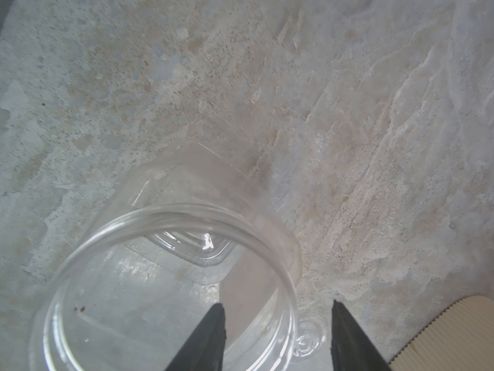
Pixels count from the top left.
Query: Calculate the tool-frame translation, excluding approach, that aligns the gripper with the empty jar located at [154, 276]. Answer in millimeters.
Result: 93 mm left and 57 mm down.
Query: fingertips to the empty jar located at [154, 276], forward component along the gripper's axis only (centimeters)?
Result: ~6.5 cm.
